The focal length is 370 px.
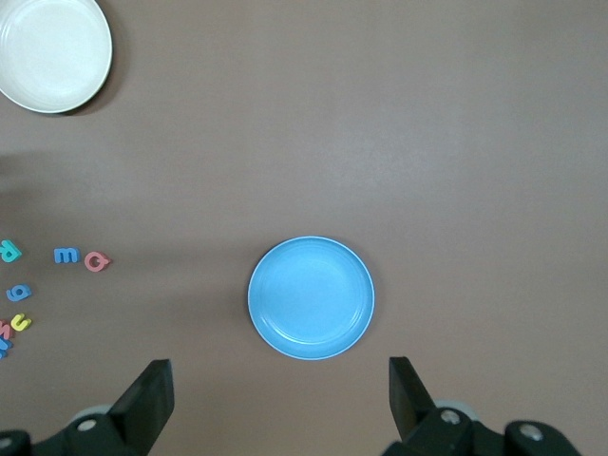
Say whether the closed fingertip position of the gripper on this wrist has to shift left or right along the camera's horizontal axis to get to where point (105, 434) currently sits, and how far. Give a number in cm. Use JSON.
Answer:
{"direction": "left", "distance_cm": 4.4}

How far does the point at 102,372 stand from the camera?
61.3 centimetres

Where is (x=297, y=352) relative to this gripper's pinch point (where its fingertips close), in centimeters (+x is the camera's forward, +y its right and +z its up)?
(41.9, -0.2, -13.6)

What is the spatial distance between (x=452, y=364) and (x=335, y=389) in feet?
0.644

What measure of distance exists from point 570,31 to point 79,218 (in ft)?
2.682

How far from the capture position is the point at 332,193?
580 mm

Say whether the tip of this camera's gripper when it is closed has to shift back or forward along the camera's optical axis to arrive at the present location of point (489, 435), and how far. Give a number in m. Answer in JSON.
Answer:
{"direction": "back", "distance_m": 0.060}

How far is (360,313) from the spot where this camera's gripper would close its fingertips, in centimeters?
43.6

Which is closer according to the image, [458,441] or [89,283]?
[458,441]

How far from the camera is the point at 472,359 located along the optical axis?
599 mm

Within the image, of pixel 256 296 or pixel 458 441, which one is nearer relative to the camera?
pixel 458 441

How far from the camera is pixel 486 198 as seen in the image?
0.576 meters

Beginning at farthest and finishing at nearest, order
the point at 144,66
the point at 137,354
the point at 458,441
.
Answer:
1. the point at 137,354
2. the point at 144,66
3. the point at 458,441

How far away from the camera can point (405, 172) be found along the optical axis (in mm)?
575

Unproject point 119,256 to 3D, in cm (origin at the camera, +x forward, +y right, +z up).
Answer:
(59.4, -30.4, -4.3)

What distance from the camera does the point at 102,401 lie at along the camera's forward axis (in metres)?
0.617

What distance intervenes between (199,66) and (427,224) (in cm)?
43.4

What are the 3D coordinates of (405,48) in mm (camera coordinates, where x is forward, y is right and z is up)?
(558, 151, 276)

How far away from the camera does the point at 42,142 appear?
58.0cm

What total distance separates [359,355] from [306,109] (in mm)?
404

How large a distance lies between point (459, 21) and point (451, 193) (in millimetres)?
261

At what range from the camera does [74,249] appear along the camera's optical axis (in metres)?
0.590

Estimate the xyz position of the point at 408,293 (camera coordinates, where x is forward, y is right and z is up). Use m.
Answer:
(0.591, 0.165, -0.102)

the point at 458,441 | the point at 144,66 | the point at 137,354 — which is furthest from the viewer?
the point at 137,354

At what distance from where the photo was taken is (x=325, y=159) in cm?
57.5

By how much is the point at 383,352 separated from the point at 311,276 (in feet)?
0.571
